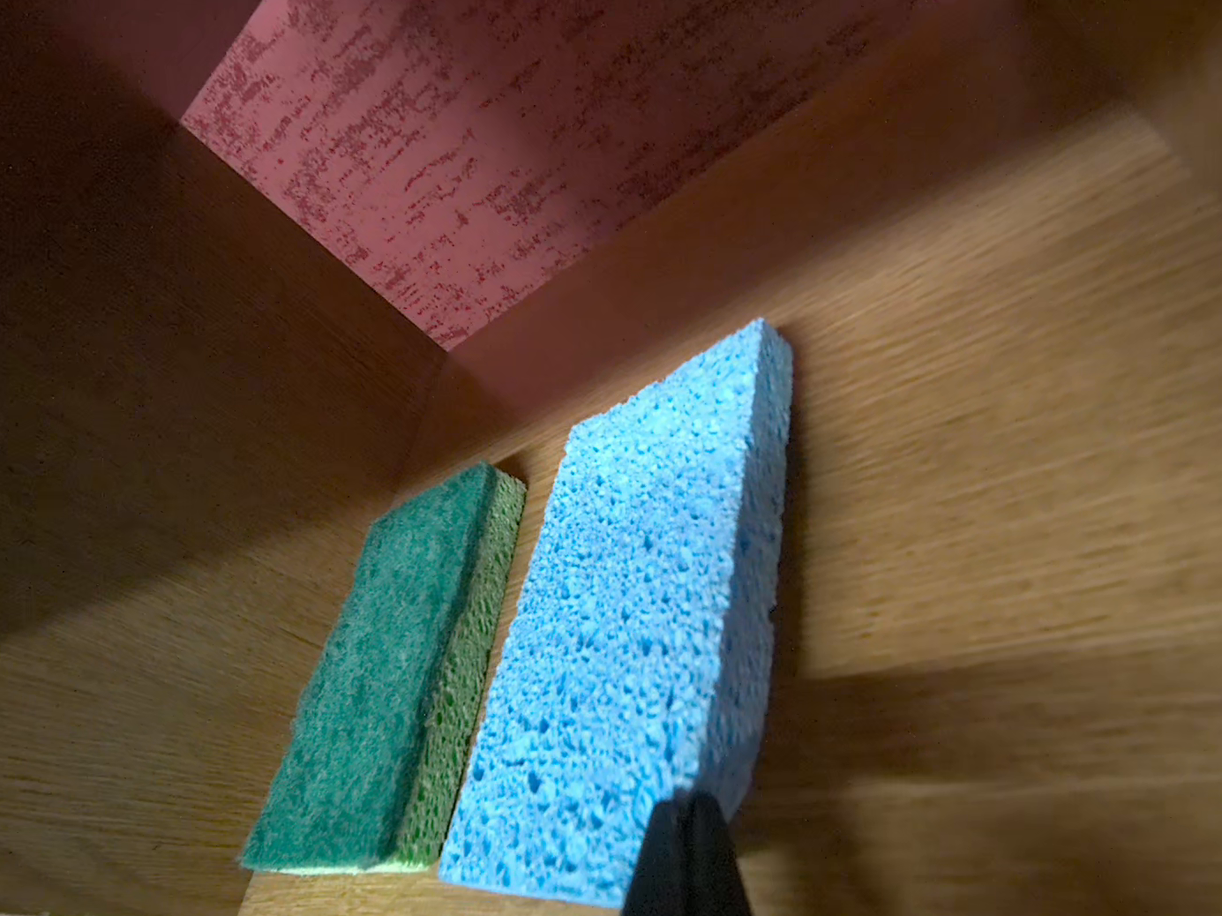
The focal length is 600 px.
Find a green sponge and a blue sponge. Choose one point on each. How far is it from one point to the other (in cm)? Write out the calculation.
Green sponge: at (371, 769), depth ≈ 15.8 cm
Blue sponge: at (629, 685), depth ≈ 11.6 cm
Gap in the image plane ≈ 7.9 cm
Depth gap = 15.8 − 11.6 = 4.2 cm
Distance = √(gap in the image plane² + depth gap²) = √(7.9² + 4.2²) = 8.9 cm
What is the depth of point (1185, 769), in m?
0.081
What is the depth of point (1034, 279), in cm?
13.3
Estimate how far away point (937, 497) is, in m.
0.121
